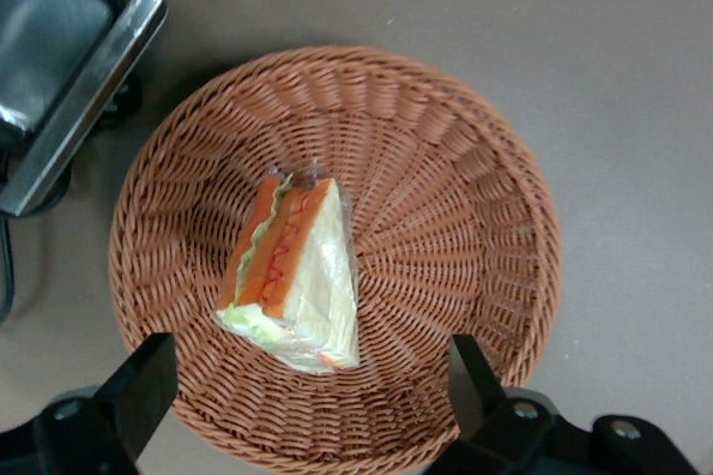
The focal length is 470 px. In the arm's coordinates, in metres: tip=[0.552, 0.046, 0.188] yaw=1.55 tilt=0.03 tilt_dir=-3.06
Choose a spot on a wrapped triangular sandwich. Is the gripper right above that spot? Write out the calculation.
Wrapped triangular sandwich: at (290, 276)
Where the gripper would land: (329, 257)
Offset right in the picture ≈ -0.018 m
Offset up in the picture ≈ 0.002 m
Picture right, in the arm's axes = (cos(yaw), sin(yaw)) = (cos(1.55), sin(1.55)) = (0.021, 1.000)
Picture up, in the arm's axes = (-sin(yaw), cos(yaw)) = (-1.000, 0.021)
Move = offset right * picture right + offset up * picture up = -0.018 * (0.021, 1.000) + 0.002 * (-1.000, 0.021) = (-0.002, -0.018) m
Target = tip + move = (0.552, 0.046) + (-0.002, -0.018) = (0.550, 0.028) m
Distance to move = sqrt((-0.002)^2 + (-0.018)^2) = 0.018 m
Lined up (within 0.02 m)? 0.018 < 0.02, so yes
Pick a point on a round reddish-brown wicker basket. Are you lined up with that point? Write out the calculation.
Round reddish-brown wicker basket: at (469, 199)
Where the gripper would land: (329, 257)
Offset right in the picture ≈ 0.098 m
Offset up in the picture ≈ 0.024 m
Picture right, in the arm's axes = (cos(yaw), sin(yaw)) = (cos(1.55), sin(1.55)) = (0.021, 1.000)
Picture up, in the arm's axes = (-sin(yaw), cos(yaw)) = (-1.000, 0.021)
Move = offset right * picture right + offset up * picture up = 0.098 * (0.021, 1.000) + 0.024 * (-1.000, 0.021) = (-0.022, 0.099) m
Target = tip + move = (0.552, 0.046) + (-0.022, 0.099) = (0.530, 0.145) m
Distance to move = sqrt((-0.022)^2 + 0.099^2) = 0.101 m
Lined up (within 0.02 m)? 0.101 >= 0.02, so no
